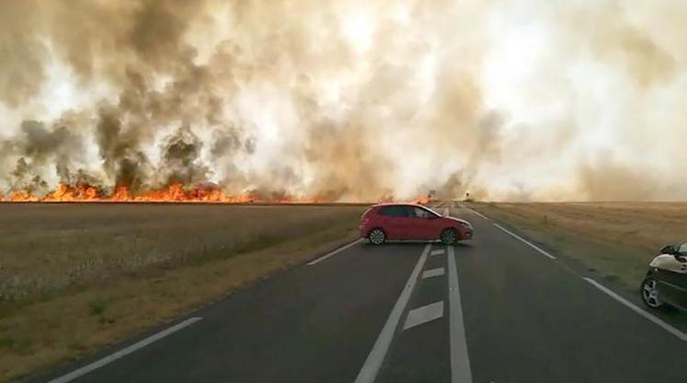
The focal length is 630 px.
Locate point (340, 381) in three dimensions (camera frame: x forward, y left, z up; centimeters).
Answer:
(648, 3, -195)

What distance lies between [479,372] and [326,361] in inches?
68.6

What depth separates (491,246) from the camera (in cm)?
2511

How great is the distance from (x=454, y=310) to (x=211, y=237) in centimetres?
1902

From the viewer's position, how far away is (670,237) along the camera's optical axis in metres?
32.7

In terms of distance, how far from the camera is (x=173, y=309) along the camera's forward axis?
447 inches

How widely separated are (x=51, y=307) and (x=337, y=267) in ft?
26.6

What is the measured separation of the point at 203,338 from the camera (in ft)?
28.7

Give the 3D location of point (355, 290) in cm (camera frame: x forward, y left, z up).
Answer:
(1324, -25, -207)

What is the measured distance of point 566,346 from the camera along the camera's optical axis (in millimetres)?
8203

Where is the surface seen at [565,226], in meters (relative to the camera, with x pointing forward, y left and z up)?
(42.72, -14.99, -2.33)

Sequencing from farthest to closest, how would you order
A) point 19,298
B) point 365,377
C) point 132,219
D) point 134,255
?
point 132,219 > point 134,255 > point 19,298 > point 365,377

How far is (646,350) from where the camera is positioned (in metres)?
7.98

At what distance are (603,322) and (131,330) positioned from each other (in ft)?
23.8

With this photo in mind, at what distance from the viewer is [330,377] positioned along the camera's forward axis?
663cm

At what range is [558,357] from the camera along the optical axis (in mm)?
7590

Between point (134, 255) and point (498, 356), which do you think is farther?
point (134, 255)

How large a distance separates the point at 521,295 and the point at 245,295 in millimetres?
5553

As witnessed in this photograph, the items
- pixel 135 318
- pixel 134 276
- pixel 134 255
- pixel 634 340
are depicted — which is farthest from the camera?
pixel 134 255

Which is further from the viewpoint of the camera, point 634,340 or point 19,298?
point 19,298

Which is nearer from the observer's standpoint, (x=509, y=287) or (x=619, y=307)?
(x=619, y=307)

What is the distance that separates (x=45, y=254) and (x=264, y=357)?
16.7m

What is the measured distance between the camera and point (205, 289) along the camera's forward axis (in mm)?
13664
